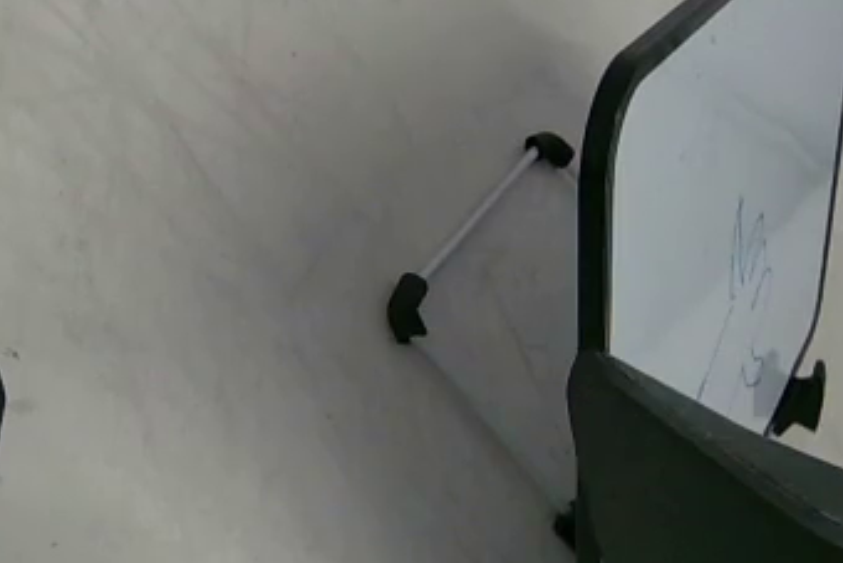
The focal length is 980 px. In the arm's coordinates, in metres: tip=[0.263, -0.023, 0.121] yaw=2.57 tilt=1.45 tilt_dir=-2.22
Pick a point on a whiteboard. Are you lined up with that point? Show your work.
Whiteboard: at (715, 135)
Spot straight below the gripper: (29, 544)
Gap right in the picture ≈ 0.117 m
Gap up in the picture ≈ 0.088 m
Picture right, in the arm's axes = (cos(yaw), sin(yaw)) = (cos(2.57), sin(2.57)) = (-0.841, 0.541)
Picture up, in the arm's axes = (-sin(yaw), cos(yaw)) = (-0.541, -0.841)
Move = gap right × picture right + gap up × picture up = 0.117 × (-0.841, 0.541) + 0.088 × (-0.541, -0.841) = (-0.146, -0.011) m
Goal = tip + move = (0.263, -0.023) + (-0.146, -0.011) = (0.117, -0.034) m
Distance to move = √((-0.146)² + (-0.011)²) = 0.146 m
Lined up (within 0.02 m)? 0.146 ≥ 0.02, so no
